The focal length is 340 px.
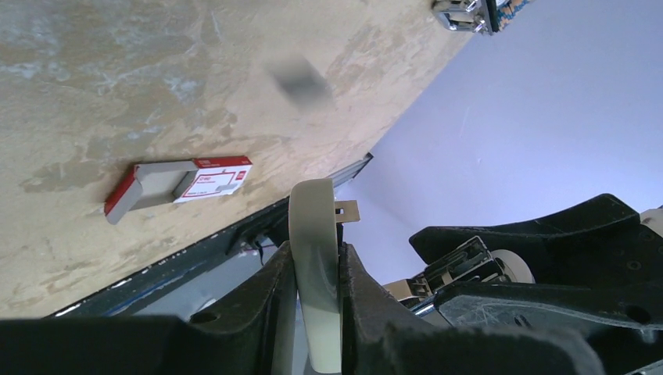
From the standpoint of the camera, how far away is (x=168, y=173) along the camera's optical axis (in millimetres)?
223

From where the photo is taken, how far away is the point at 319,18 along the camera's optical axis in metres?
0.220

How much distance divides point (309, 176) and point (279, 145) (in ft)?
0.643

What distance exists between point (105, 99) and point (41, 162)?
4.2 cm

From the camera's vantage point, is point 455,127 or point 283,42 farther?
point 455,127

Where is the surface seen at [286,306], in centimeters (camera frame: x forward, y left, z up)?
(7.8, 1.2, -2.7)

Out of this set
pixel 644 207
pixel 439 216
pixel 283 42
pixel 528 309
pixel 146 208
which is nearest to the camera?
pixel 528 309

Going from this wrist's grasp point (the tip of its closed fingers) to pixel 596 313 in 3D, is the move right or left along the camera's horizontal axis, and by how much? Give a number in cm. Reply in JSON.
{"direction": "right", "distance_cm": 11.2}

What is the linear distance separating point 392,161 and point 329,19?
0.533m

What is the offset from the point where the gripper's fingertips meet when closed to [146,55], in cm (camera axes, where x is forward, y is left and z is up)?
(0.1, 7.7, 8.5)

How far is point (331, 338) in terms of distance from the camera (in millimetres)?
124

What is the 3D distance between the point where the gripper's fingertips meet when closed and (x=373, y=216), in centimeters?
67.0

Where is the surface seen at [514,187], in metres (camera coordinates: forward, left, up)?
(0.630, -0.334, 0.006)

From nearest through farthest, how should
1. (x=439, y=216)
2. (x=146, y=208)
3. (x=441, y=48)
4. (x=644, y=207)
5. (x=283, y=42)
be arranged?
(x=283, y=42) → (x=146, y=208) → (x=441, y=48) → (x=644, y=207) → (x=439, y=216)

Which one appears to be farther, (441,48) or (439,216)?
(439,216)

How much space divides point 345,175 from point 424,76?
0.874 ft

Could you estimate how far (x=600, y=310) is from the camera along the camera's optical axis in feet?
0.438

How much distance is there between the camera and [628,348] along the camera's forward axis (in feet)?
0.469

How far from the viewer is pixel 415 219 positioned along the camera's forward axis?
2.479ft

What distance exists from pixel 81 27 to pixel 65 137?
5.7 cm

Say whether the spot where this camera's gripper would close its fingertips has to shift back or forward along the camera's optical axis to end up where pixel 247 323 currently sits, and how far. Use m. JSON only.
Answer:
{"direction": "back", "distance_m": 0.086}

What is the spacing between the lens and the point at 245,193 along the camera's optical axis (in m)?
0.385

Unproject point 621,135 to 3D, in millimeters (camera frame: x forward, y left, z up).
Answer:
(525, -451, 87)

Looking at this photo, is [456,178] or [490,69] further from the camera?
[456,178]

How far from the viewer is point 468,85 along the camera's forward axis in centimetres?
61.7

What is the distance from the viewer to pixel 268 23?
0.189 metres

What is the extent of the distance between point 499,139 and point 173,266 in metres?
0.572
